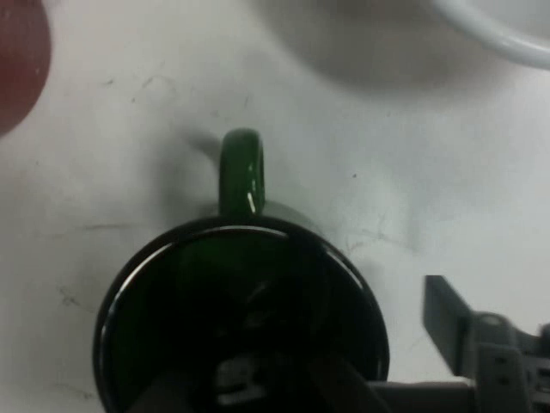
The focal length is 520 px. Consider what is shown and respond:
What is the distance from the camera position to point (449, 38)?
21.6 cm

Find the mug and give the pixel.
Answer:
(241, 319)

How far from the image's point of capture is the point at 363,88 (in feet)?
0.721

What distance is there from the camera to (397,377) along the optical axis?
0.241 metres

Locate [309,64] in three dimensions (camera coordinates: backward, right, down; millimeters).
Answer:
(-219, 14, -59)

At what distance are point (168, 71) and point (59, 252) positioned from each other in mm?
93

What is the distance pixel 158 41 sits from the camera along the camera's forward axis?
0.715 ft

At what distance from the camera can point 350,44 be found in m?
0.217

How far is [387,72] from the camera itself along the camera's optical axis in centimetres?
21.9

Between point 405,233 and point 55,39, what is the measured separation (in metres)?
0.170

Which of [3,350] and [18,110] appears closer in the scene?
[18,110]

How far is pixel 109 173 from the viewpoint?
0.743 feet

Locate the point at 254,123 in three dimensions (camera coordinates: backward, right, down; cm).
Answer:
(-22.3, -0.9, -3.5)

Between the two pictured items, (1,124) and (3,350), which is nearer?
(1,124)

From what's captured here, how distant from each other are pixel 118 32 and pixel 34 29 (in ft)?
0.104

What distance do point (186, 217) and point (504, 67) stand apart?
5.84 inches

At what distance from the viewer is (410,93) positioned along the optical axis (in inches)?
8.66
